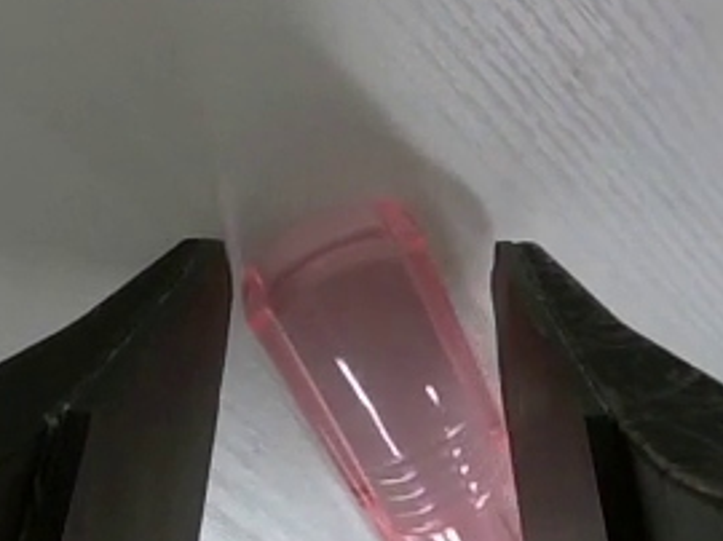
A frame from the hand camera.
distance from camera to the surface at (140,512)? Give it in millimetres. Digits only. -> 105
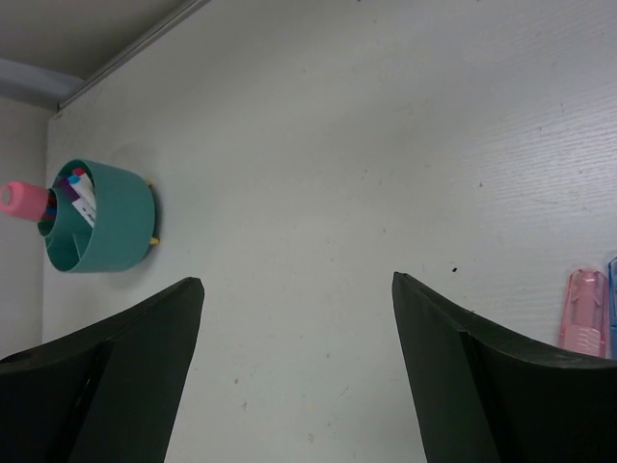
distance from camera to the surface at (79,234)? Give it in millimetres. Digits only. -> 470
